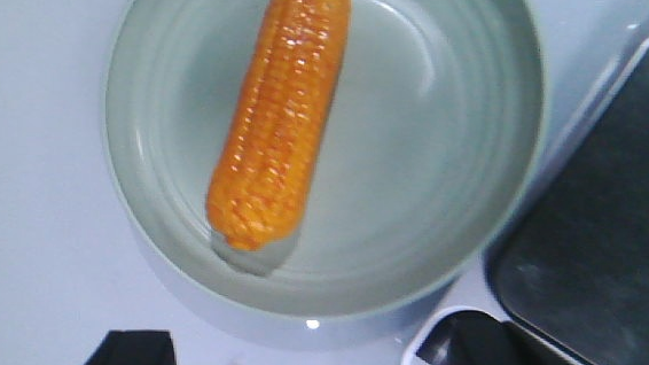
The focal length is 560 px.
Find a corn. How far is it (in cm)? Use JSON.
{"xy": [280, 103], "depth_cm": 23.2}
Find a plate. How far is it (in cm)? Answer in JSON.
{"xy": [428, 183], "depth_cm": 26.4}
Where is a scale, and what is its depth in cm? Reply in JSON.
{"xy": [600, 241], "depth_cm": 22.8}
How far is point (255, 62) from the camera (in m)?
0.237
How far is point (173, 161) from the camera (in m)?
0.276
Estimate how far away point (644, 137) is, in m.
0.224
